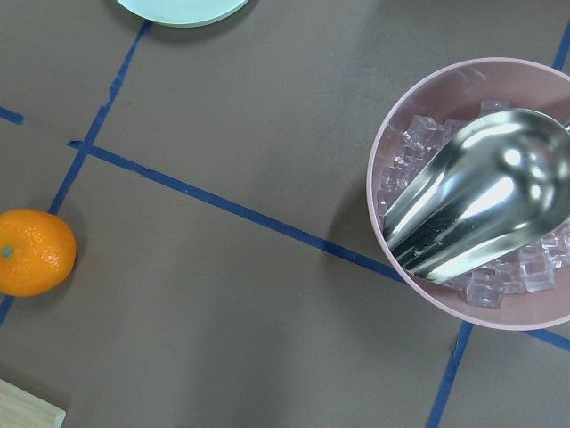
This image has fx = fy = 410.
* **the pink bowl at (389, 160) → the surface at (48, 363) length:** 36 cm.
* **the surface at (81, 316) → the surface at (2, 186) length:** 15 cm.
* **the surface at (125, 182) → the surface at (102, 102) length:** 9 cm.
